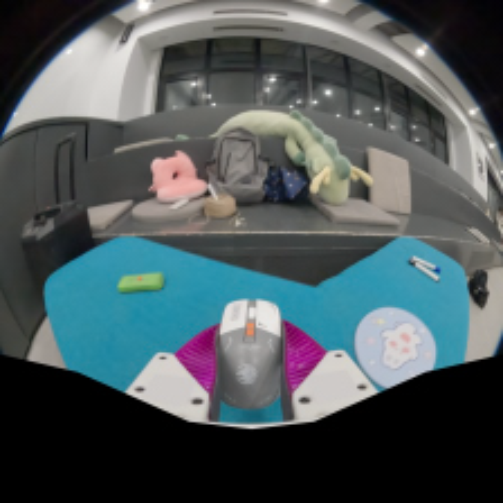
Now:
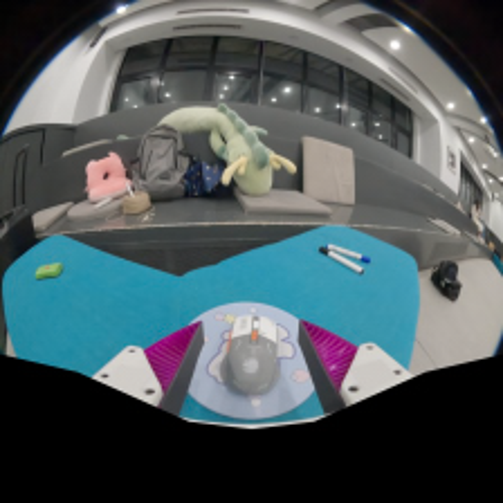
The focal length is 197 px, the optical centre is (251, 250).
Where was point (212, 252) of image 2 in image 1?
[308, 260]
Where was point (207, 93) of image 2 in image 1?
[255, 95]
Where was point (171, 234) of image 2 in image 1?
[272, 241]
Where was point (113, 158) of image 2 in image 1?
[181, 157]
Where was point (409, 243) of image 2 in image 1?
[455, 253]
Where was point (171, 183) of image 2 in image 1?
[254, 187]
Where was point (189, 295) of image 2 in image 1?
[339, 304]
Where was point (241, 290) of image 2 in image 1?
[375, 298]
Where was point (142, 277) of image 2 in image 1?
[283, 288]
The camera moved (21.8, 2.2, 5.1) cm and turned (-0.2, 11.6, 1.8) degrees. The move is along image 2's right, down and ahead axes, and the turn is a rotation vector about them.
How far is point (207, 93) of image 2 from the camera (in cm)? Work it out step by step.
Same point in image 1: (255, 95)
Lens distortion: too large to triangulate
Depth by eye: about 200.8 cm
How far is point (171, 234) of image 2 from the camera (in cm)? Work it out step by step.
Same point in image 1: (272, 241)
Lens distortion: too large to triangulate
Depth by eye: about 67.4 cm
